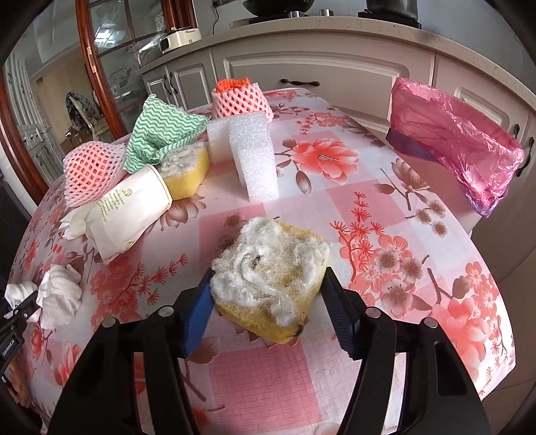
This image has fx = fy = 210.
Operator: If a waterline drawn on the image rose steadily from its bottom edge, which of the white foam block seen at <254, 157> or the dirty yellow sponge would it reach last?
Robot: the white foam block
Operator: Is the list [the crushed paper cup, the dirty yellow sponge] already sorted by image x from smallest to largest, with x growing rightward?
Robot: yes
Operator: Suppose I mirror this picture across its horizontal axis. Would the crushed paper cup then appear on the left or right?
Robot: left
